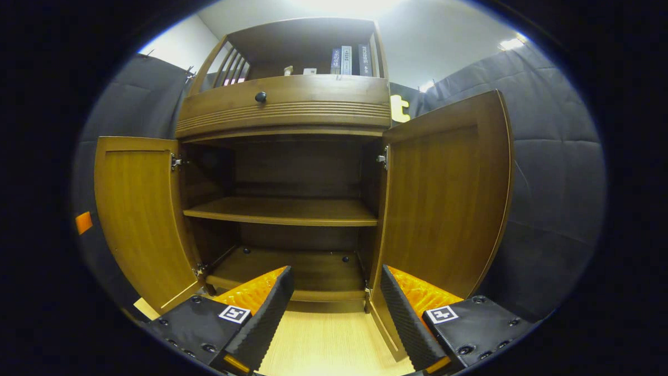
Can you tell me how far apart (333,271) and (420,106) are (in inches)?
48.48

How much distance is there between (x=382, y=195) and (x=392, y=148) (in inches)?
3.91

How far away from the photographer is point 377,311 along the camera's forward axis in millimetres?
301

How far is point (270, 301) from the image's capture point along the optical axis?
8.8 cm

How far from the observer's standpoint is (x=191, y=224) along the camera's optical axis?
36.3 centimetres

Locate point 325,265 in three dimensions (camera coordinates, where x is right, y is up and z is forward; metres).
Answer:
(-0.029, -0.284, 0.531)

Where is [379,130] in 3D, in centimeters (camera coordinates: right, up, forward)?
(8.4, 12.2, 31.0)

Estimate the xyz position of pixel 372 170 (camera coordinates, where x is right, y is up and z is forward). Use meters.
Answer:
(0.091, 0.048, 0.409)

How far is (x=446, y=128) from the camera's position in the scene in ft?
0.48

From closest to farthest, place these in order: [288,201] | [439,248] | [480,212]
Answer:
[480,212] → [439,248] → [288,201]

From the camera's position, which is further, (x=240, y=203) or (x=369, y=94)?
(x=240, y=203)

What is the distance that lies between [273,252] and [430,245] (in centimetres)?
56.9

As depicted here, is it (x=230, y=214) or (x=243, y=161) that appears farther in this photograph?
(x=243, y=161)

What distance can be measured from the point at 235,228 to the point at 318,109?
59.5 centimetres

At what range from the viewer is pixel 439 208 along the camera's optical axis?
0.17 m

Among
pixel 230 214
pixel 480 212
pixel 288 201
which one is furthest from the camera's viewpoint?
pixel 288 201

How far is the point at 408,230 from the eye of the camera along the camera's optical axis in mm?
230

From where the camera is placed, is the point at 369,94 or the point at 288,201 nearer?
the point at 369,94

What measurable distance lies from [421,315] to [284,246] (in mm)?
641

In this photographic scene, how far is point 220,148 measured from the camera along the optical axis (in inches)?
19.82

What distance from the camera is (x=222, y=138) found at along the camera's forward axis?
0.32m

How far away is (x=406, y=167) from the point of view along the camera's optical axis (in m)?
0.24

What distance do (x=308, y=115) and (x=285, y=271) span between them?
0.28 meters
